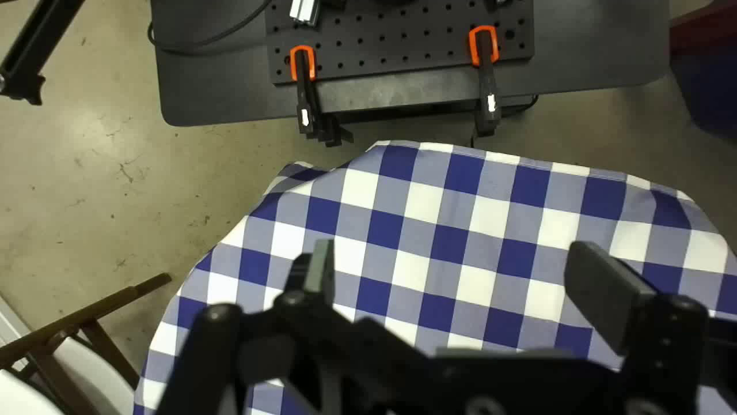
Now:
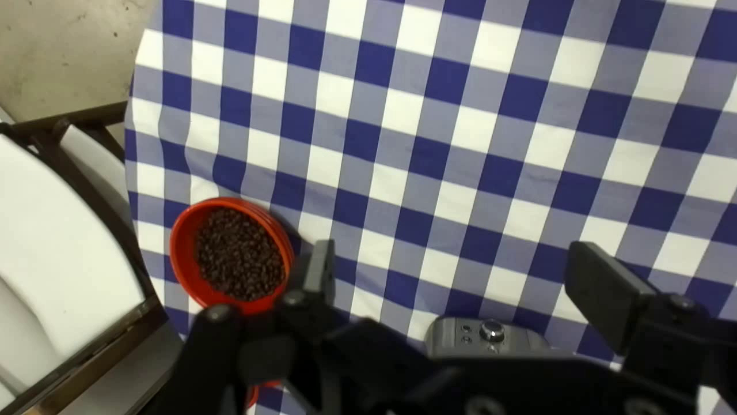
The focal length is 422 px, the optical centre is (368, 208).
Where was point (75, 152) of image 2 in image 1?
[68, 362]
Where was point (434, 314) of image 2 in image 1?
out of view
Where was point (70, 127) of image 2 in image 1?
[67, 339]
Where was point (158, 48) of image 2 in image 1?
[173, 341]
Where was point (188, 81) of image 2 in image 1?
hidden
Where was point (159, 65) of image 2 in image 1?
[172, 355]
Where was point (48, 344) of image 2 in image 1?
out of view
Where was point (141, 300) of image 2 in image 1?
out of view
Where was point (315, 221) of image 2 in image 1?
out of view
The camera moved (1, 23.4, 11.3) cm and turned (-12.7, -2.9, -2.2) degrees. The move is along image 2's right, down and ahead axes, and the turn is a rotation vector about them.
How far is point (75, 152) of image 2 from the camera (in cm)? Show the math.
In image 1: (68, 362)
Lens distortion: small
Without the rotation = (68, 362) rotated by (12.7, 2.9, 2.2) degrees = (109, 249)
Parallax in y = 249 − 152 = 97 px
Pixels from centre = 249 − 208 = 41 px
Depth = (focal length × move down − pixels from centre × move ahead) / parallax = (422 × 23.4 − 41 × 11.3) / 97 = (9874.8 − 463.3) / 97 = 9411.5 / 97 = 97.0 cm
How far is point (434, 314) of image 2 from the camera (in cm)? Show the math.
In image 1: out of view, so can't triangulate
Depth ≈ 54.5 cm
